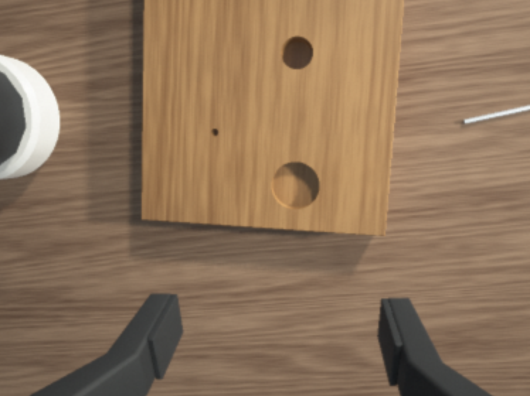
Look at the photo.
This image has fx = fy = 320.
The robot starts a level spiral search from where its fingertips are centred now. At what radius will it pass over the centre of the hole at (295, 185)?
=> 3.5 cm
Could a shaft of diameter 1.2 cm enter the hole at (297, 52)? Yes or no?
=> yes
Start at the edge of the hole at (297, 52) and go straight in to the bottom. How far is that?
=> 1.2 cm
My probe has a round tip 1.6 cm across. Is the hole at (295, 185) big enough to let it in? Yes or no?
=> yes
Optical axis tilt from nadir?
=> 13°
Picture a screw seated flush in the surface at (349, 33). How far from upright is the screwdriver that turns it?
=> 0°
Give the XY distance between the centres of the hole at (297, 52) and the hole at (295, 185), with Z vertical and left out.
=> 8.4 cm
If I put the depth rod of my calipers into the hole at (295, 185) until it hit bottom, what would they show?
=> 0.6 cm
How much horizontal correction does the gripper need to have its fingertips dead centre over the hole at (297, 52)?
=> 11.9 cm
